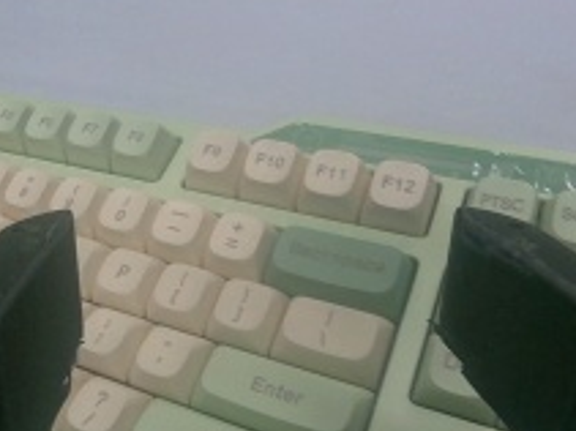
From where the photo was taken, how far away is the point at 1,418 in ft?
0.221

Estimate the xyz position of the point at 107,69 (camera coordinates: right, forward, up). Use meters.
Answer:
(-0.089, 0.290, 0.072)

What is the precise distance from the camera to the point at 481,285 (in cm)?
9.4

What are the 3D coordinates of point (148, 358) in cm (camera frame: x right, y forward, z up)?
(-3.5, 14.6, -3.6)

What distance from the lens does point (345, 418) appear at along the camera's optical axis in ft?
0.435

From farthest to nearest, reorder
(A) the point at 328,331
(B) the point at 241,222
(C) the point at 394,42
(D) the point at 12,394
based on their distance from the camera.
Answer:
(C) the point at 394,42 > (B) the point at 241,222 > (A) the point at 328,331 > (D) the point at 12,394

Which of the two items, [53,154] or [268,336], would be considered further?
[53,154]

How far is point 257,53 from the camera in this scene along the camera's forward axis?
0.283 m

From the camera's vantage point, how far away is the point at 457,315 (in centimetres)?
10.0

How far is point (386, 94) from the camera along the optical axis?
0.254 metres

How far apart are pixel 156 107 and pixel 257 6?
0.084m

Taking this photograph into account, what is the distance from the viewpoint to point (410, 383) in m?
0.142

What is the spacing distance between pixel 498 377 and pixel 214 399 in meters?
0.071

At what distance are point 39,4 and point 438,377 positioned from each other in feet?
1.043

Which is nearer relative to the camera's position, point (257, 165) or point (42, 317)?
point (42, 317)

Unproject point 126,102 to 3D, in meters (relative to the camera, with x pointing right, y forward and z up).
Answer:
(-0.074, 0.271, 0.052)

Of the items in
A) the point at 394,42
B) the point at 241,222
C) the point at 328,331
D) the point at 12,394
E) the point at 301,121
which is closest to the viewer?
the point at 12,394

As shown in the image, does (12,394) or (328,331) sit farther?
(328,331)

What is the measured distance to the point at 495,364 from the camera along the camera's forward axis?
91 mm

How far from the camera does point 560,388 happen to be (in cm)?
7.8

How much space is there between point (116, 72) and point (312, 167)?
0.157 m

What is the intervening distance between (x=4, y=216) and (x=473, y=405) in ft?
0.500

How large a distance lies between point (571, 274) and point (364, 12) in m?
0.236
